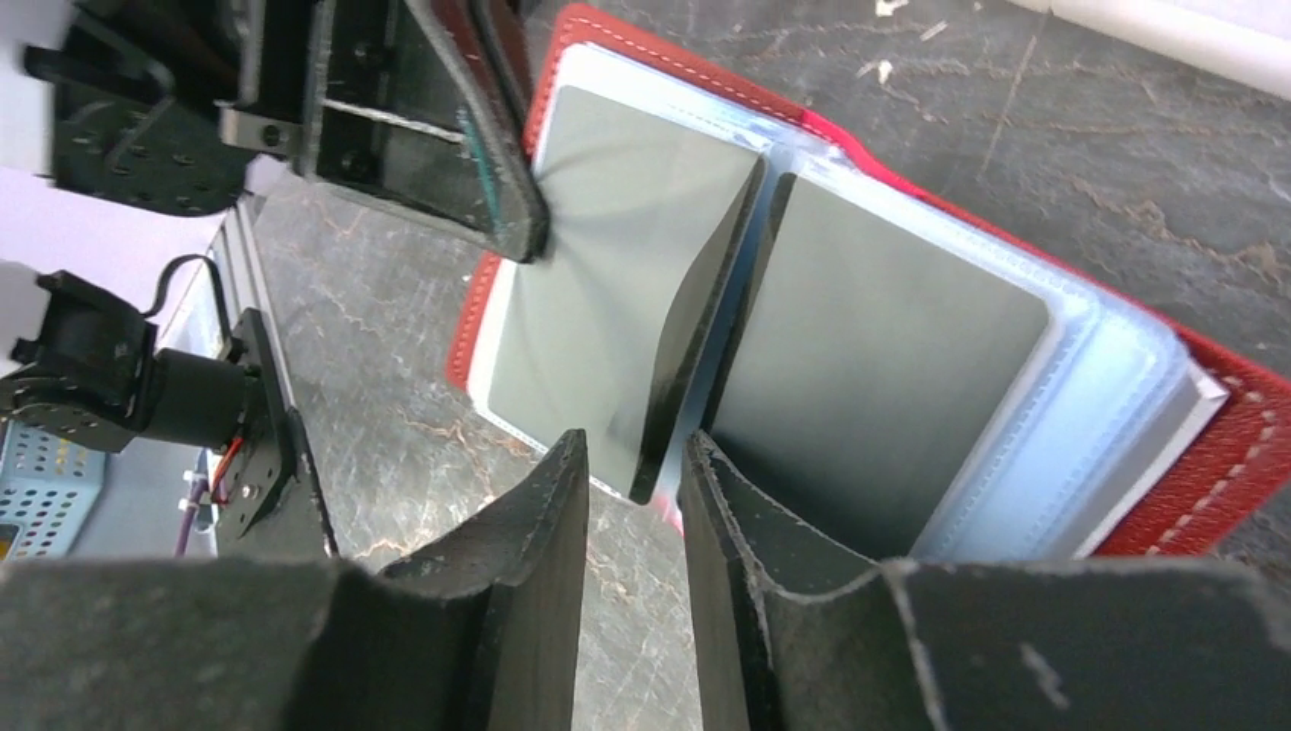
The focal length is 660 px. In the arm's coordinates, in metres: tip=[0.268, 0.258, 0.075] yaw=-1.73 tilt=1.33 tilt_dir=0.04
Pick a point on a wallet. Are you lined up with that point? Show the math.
Wallet: at (961, 404)
Where the gripper would land if lowered vertically: (635, 441)
Gap right in the image ≈ 0.070 m
Gap up in the image ≈ -0.006 m, ignoring height (the point only appears above the landing spot because of the viewpoint)
Image right, in the arm's axes = (cos(yaw), sin(yaw)) = (cos(-1.73), sin(-1.73)) = (-0.159, -0.987)
Image up, in the arm's axes = (-sin(yaw), cos(yaw)) = (0.987, -0.159)
Move = gap right × image right + gap up × image up = 0.070 × (-0.159, -0.987) + (-0.006) × (0.987, -0.159) = (-0.017, -0.068) m
Target = tip + move = (0.268, 0.258) + (-0.017, -0.068) = (0.251, 0.190) m
Length of the move = √((-0.017)² + (-0.068)²) = 0.070 m
Lined up (within 0.02 m)? 0.070 ≥ 0.02, so no
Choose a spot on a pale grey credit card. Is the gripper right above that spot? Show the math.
Pale grey credit card: at (885, 341)
Where the gripper would land if lowered vertically: (635, 441)
Gap right in the image ≈ 0.061 m
Gap up in the image ≈ 0.006 m
Image right, in the arm's axes = (cos(yaw), sin(yaw)) = (cos(-1.73), sin(-1.73)) = (-0.159, -0.987)
Image up, in the arm's axes = (-sin(yaw), cos(yaw)) = (0.987, -0.159)
Move = gap right × image right + gap up × image up = 0.061 × (-0.159, -0.987) + 0.006 × (0.987, -0.159) = (-0.004, -0.061) m
Target = tip + move = (0.268, 0.258) + (-0.004, -0.061) = (0.264, 0.197) m
Length of the move = √((-0.004)² + (-0.061)²) = 0.061 m
Lined up (within 0.02 m)? 0.061 ≥ 0.02, so no
